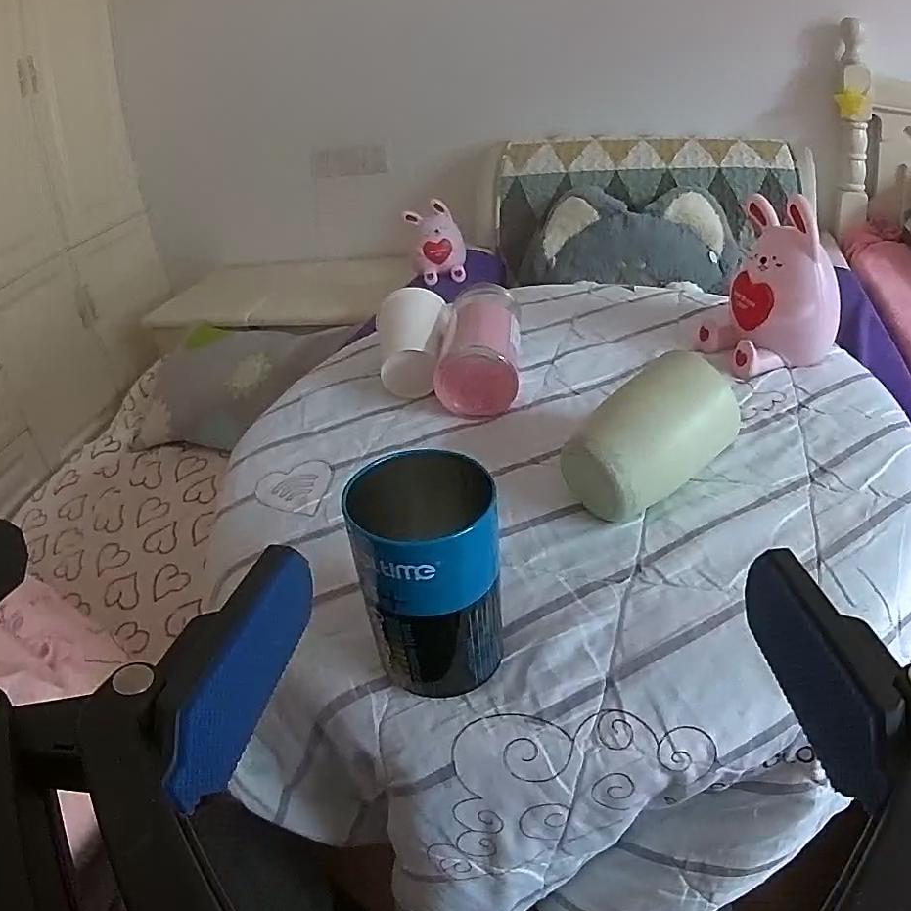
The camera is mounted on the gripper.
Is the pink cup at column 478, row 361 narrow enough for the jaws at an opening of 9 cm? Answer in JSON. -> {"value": true}
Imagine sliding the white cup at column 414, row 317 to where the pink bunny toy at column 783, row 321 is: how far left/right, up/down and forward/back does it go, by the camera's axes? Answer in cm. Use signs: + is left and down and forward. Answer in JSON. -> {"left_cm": -31.9, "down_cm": 0.6, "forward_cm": -4.8}
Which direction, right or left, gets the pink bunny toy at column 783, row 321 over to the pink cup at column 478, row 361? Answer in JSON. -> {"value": "left"}
